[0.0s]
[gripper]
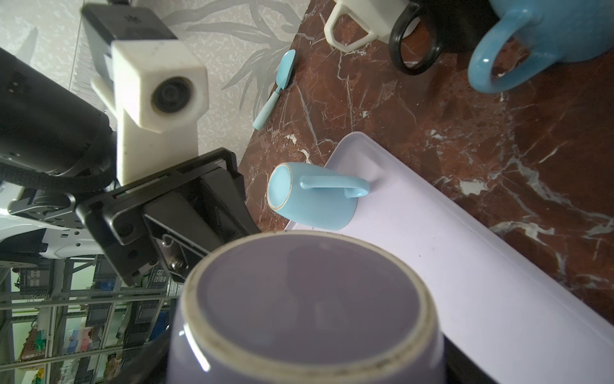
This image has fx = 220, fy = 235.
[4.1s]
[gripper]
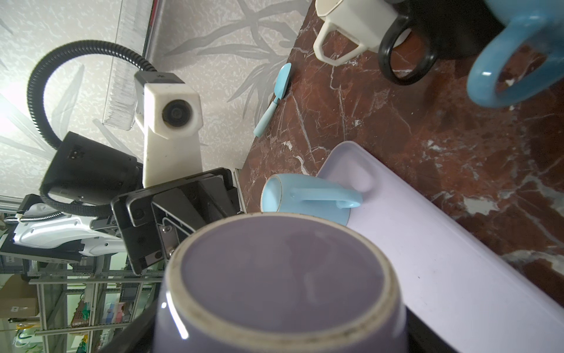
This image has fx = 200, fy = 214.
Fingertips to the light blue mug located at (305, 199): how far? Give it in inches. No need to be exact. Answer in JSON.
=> {"result_in": 6}
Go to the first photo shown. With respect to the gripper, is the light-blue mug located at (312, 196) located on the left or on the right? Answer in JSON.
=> {"result": "right"}
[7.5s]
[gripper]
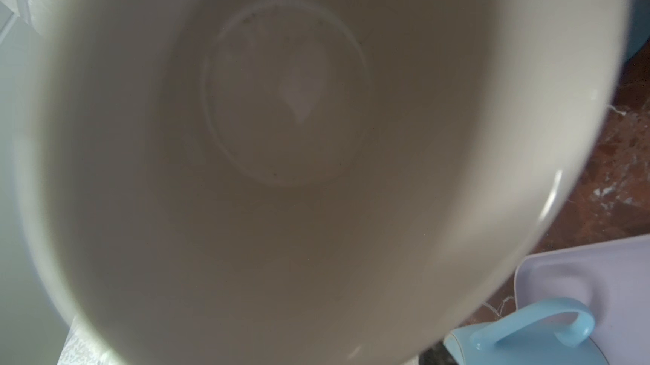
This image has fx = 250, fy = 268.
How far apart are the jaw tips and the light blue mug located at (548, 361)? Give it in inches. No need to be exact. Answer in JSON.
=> {"result_in": 8}
